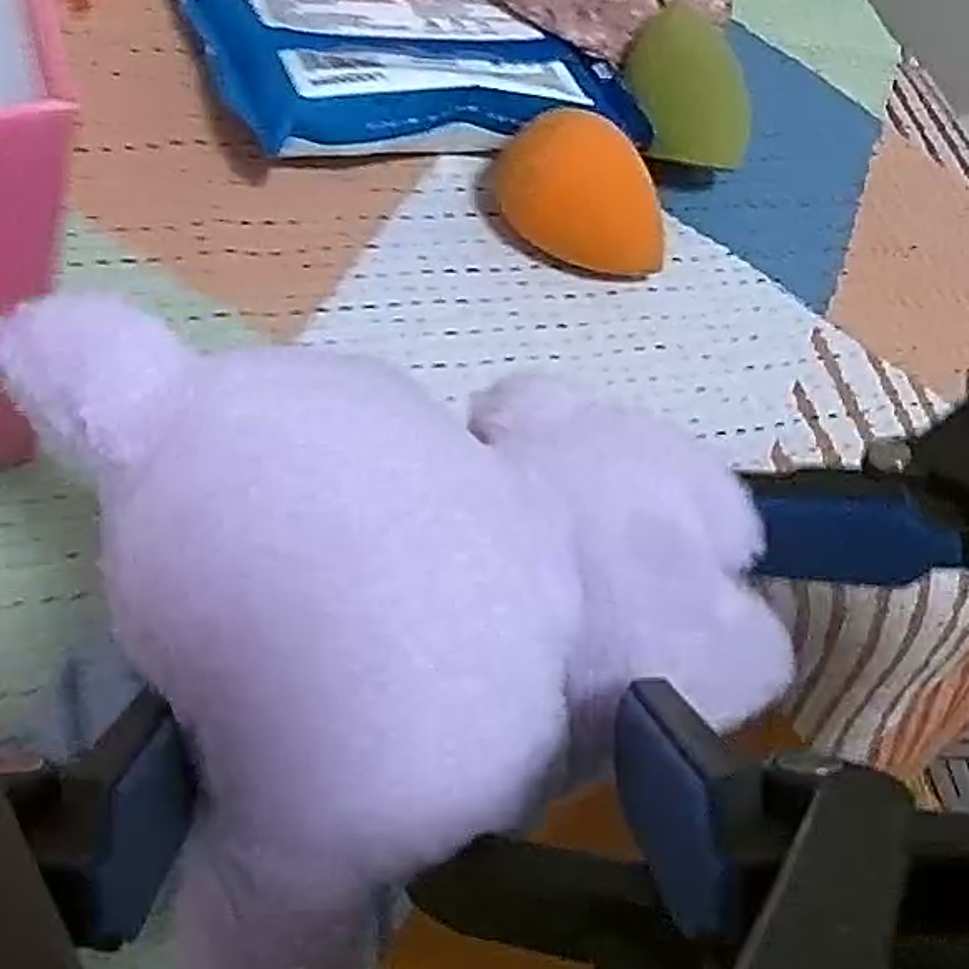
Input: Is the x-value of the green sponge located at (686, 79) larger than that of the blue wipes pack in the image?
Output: Yes.
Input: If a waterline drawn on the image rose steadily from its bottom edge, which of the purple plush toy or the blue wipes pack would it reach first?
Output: The purple plush toy.
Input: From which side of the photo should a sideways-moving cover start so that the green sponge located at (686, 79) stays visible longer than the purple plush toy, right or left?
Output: Left.
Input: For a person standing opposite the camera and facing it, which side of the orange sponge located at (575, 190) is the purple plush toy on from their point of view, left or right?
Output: Right.
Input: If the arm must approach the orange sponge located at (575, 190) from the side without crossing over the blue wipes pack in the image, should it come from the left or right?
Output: Right.
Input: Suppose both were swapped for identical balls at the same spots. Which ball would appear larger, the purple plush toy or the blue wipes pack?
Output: The purple plush toy.
